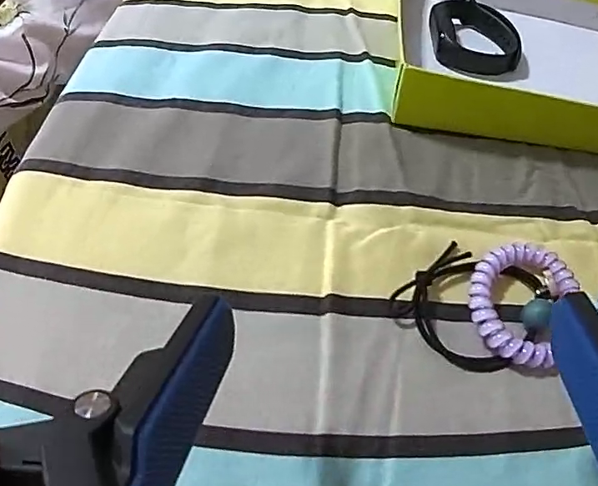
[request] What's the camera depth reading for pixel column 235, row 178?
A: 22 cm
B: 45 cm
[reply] A: 22 cm
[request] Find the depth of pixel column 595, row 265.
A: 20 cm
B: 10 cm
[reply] A: 20 cm
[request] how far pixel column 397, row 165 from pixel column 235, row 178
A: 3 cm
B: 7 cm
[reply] B: 7 cm
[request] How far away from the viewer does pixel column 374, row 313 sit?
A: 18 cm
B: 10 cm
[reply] A: 18 cm
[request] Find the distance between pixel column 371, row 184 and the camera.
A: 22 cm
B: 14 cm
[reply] A: 22 cm
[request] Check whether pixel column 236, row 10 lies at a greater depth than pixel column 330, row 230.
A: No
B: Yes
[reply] B: Yes
